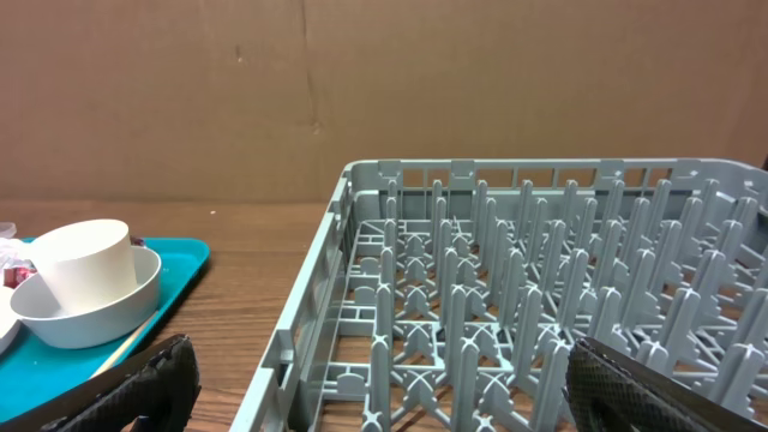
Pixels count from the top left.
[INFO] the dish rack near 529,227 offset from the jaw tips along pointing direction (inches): 14.1
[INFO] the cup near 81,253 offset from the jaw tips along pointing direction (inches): 8.4
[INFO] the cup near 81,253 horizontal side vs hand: left
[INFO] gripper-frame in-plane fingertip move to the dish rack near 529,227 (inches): right: 7.1 and down: 5.6
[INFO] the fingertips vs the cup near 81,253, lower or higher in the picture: lower
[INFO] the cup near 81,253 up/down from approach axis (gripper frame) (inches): down: 3.8
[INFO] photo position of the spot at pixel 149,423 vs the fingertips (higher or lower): lower
